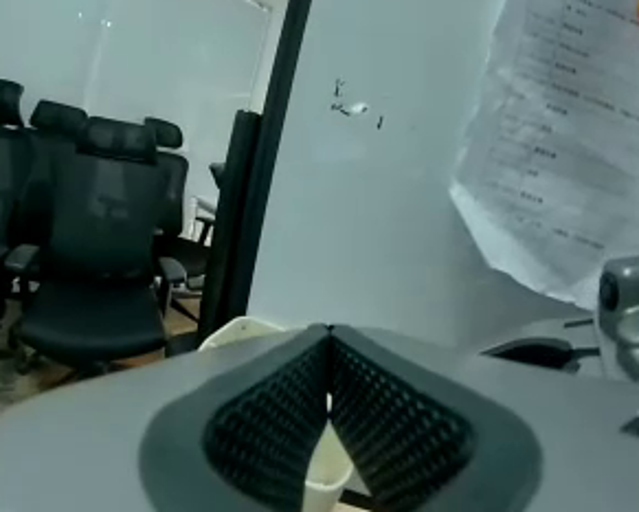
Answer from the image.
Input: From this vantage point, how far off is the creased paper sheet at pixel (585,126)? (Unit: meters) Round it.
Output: 0.18 m
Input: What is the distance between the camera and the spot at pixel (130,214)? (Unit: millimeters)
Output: 1299 mm
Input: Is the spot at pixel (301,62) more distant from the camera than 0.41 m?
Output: No
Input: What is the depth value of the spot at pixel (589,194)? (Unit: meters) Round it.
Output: 0.19 m
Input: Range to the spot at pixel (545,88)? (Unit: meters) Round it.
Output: 0.18 m
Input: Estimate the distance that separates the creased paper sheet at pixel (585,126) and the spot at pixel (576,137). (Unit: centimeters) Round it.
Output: 1 cm
